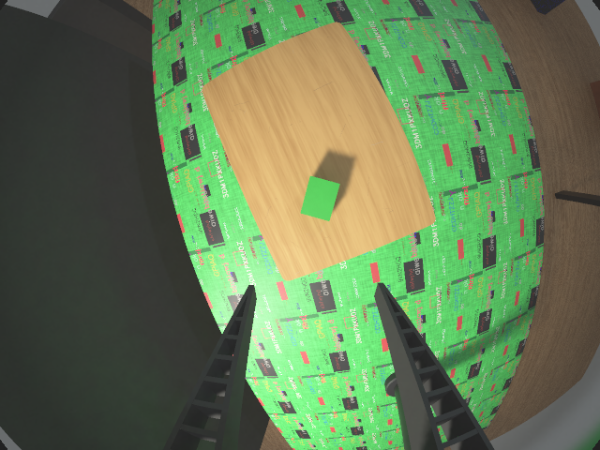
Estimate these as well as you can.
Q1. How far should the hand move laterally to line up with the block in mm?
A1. right by 20 millimetres

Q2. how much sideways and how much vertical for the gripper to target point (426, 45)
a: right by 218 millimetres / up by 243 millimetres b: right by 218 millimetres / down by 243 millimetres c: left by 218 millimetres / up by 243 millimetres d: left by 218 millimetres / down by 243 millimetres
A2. a

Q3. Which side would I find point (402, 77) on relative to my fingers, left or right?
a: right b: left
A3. a

